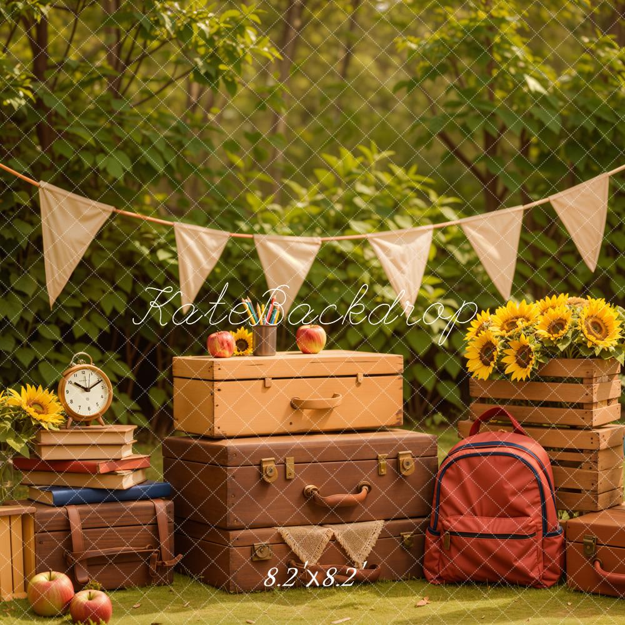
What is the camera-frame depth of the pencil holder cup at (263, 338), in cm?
719.9
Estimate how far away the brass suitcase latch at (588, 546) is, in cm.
650.0
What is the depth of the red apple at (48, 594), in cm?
596.9
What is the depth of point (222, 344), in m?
7.031
